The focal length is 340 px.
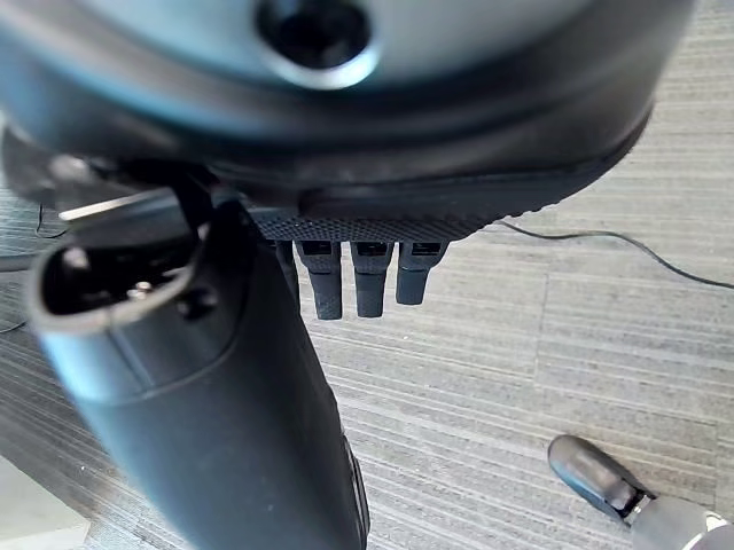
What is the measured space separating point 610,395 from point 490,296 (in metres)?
0.243

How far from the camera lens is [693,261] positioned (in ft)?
1.846

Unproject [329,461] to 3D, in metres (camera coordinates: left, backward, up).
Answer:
(0.008, -0.075, -0.038)

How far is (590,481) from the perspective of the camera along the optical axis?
0.489 meters

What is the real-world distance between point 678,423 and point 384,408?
45.7cm

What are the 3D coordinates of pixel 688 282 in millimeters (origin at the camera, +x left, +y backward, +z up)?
(-525, -557, 9)

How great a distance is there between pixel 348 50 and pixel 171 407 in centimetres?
5.3

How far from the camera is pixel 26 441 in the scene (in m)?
0.916

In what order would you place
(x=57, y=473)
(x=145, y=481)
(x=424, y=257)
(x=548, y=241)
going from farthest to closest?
1. (x=57, y=473)
2. (x=548, y=241)
3. (x=424, y=257)
4. (x=145, y=481)

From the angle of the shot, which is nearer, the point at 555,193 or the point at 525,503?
the point at 555,193

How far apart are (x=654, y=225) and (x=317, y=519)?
75.3cm

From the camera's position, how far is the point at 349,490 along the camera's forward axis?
0.084 m

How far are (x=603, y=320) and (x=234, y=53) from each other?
27.08 inches

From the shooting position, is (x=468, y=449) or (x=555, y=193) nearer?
(x=555, y=193)

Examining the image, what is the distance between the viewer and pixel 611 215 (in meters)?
0.627

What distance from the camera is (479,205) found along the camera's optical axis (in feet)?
0.224

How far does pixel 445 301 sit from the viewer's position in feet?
2.243

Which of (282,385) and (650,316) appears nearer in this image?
(282,385)

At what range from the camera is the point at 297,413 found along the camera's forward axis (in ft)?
0.215

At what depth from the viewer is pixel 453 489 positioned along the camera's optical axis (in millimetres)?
588

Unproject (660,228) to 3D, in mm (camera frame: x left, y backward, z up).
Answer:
(-509, -595, 102)

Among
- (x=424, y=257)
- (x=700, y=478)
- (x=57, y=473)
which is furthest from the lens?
(x=57, y=473)

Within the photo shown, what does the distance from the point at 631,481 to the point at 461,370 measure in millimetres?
276
